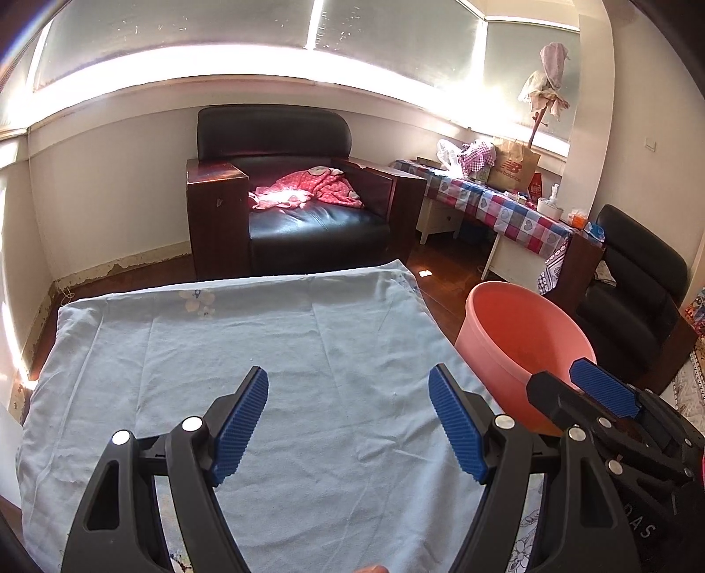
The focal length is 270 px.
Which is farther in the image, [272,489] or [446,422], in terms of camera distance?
[272,489]

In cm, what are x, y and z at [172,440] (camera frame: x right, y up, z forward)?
(-5.3, -4.2, 6.0)

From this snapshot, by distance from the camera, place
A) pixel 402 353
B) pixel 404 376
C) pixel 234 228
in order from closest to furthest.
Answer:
pixel 404 376, pixel 402 353, pixel 234 228

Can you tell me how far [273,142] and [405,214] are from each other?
70.9cm

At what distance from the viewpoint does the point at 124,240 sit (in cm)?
104.5

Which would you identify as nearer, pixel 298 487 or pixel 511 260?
pixel 298 487

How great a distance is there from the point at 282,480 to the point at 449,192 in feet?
5.566

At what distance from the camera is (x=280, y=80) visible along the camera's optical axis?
998 mm

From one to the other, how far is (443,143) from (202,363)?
193.8cm

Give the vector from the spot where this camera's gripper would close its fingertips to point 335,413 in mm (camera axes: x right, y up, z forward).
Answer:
(-13, -67, 97)

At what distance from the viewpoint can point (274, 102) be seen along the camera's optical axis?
1.071 metres

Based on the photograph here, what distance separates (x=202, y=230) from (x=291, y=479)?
0.706 meters

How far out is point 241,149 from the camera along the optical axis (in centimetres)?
102.3

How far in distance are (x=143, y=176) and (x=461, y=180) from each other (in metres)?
1.796

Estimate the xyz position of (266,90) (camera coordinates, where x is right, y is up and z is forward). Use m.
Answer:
(-0.415, 1.036, 1.004)

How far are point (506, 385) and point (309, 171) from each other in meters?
1.201

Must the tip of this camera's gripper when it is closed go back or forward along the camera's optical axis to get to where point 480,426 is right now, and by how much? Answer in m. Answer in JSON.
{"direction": "back", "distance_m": 0.058}

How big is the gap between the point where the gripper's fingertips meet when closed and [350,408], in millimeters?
121

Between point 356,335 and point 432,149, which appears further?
point 432,149

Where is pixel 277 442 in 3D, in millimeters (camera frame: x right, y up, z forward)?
(-60, -117, 195)

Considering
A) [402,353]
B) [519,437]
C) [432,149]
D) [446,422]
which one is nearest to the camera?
[519,437]

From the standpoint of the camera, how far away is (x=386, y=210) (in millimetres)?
1027

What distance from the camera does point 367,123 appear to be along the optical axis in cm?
144.9

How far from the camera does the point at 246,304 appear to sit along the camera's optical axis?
12.64 inches

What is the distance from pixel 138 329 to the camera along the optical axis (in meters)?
0.255

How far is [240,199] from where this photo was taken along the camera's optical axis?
2.237ft

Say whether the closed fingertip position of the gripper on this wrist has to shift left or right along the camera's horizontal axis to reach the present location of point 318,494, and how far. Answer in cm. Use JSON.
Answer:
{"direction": "left", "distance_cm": 2.4}
